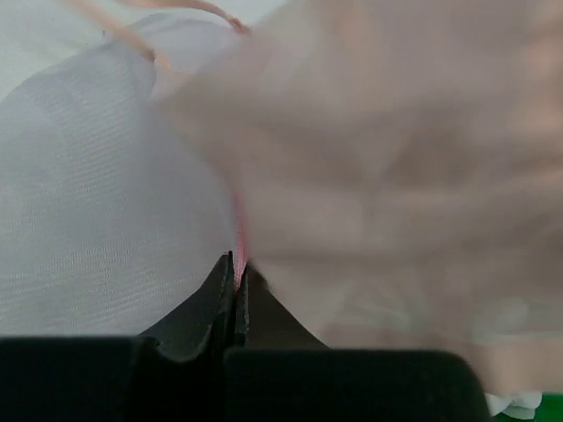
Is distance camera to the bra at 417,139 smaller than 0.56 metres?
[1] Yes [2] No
[1] Yes
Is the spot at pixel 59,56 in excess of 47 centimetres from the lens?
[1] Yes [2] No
[2] No
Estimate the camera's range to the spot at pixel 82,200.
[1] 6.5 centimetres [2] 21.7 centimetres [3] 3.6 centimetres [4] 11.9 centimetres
[2] 21.7 centimetres
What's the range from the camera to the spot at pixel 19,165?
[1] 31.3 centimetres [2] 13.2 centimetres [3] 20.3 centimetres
[3] 20.3 centimetres
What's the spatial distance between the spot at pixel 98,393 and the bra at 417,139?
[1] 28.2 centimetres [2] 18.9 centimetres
[1] 28.2 centimetres
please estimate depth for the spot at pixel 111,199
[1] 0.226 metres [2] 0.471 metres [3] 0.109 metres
[1] 0.226 metres
